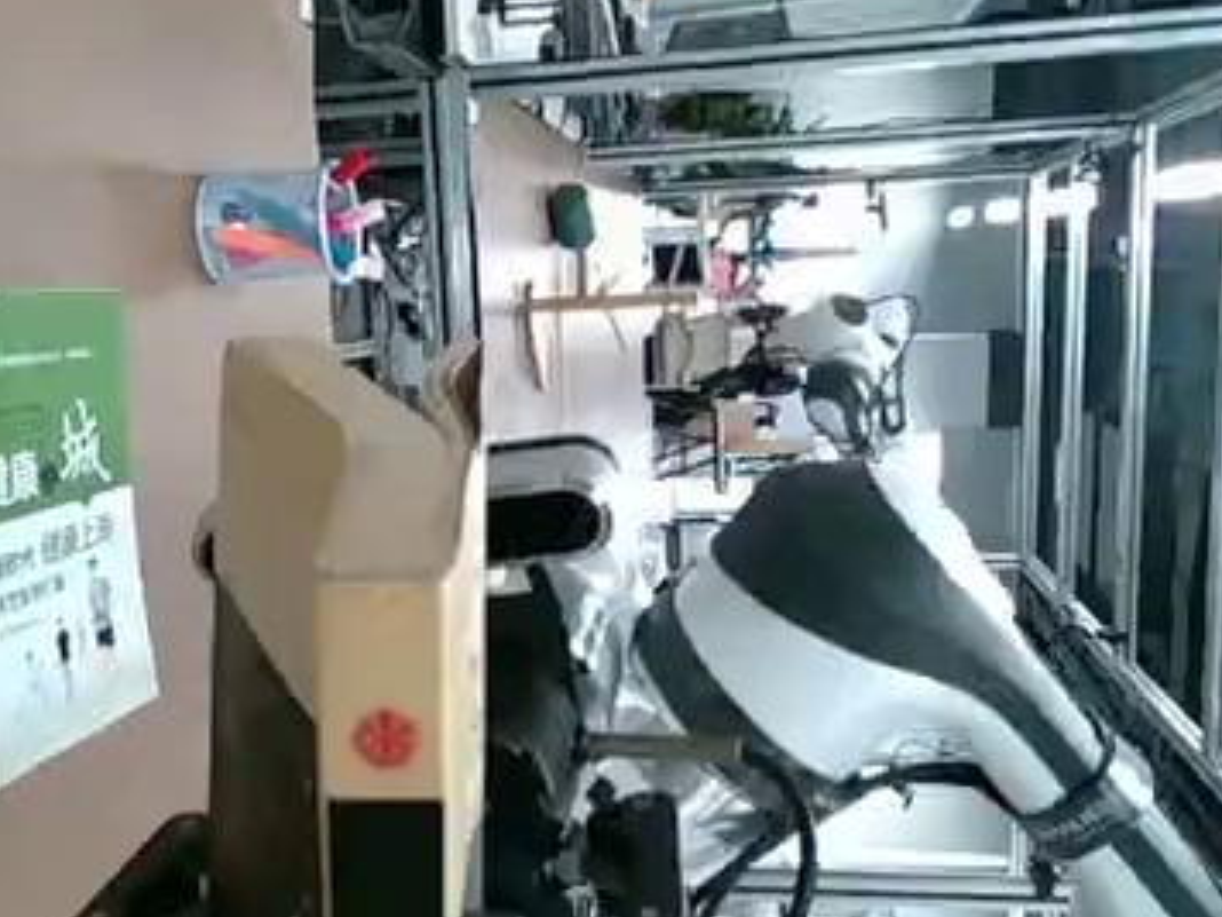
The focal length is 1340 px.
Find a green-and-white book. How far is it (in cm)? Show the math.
Position in the image: (53, 661)
Opposite edges: (21, 292), (60, 750)
Size in pixels = √((60 - 21)² + (750 - 292)²) = 460 px
Physical size ≈ 23.7 cm
Depth = focal length × physical size / size in pixels = 1340 × 23.7 / 460 = 69.0 cm
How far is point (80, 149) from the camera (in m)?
0.804
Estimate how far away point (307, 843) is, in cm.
16.6
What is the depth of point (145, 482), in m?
0.885
